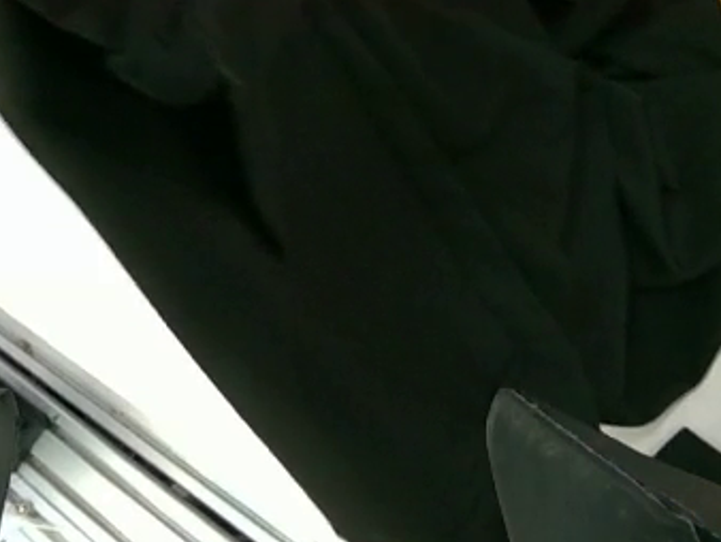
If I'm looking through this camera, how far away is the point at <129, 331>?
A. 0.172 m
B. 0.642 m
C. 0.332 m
B.
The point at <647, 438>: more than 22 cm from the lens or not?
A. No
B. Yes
B.
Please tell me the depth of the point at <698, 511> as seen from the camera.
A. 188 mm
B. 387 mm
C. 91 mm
C.
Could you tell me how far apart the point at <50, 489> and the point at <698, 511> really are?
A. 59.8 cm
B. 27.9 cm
A.
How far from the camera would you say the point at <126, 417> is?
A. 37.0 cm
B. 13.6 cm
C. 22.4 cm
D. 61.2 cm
D.
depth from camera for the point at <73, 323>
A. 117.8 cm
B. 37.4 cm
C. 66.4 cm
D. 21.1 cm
C.
